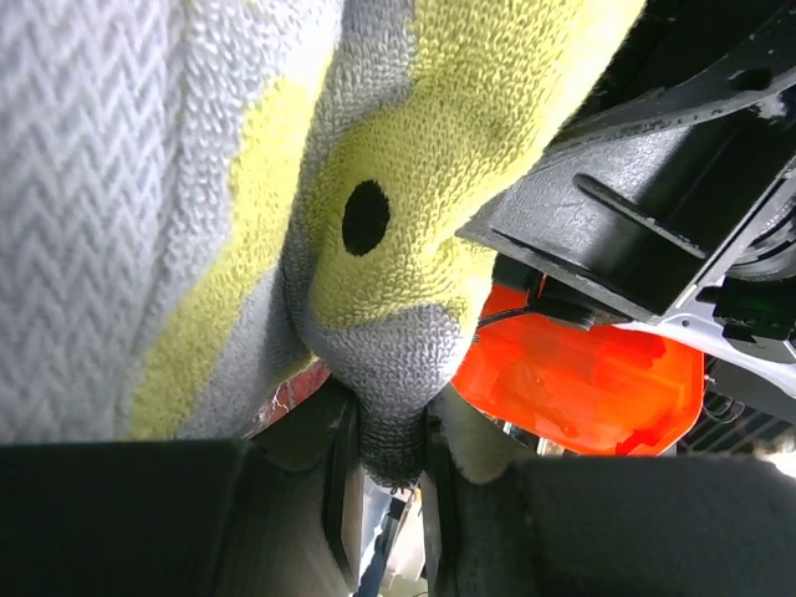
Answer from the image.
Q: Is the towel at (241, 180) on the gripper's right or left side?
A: left
